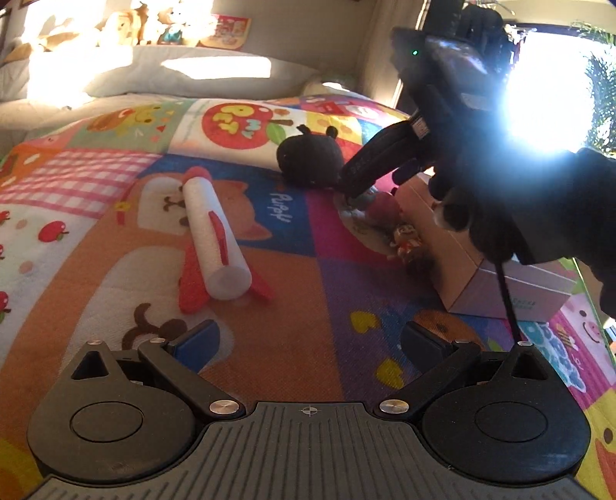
Query: white foam rocket visible? (yes/no)
Result: Yes.
Query: From the camera, how far is the surface at (124, 303)? Tell me briefly.
Result: Maybe 150 mm.
Query: how far between the surface at (166, 107) and the pink box at (475, 292)
Tell me briefly.
Result: approx 515 mm
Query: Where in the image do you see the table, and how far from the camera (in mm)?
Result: I can't see the table here.
Query: 850 mm: is the surface at (155, 86) farther than that from the camera? (yes/no)
Result: Yes.
